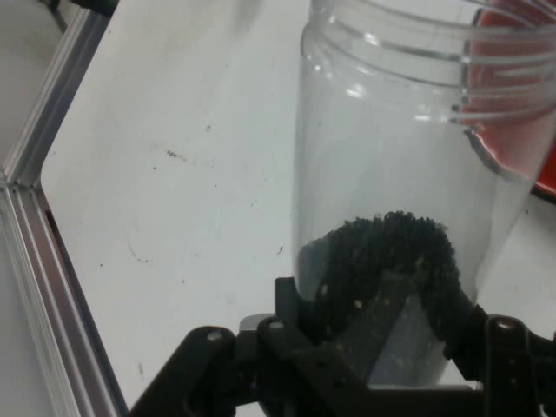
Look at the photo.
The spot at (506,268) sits 29.3 centimetres from the camera.
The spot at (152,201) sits 55.7 centimetres from the camera.
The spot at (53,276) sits 83.7 centimetres from the camera.
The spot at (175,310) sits 49.6 centimetres from the camera.
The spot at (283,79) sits 44.9 centimetres from the camera.
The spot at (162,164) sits 55.5 centimetres from the camera.
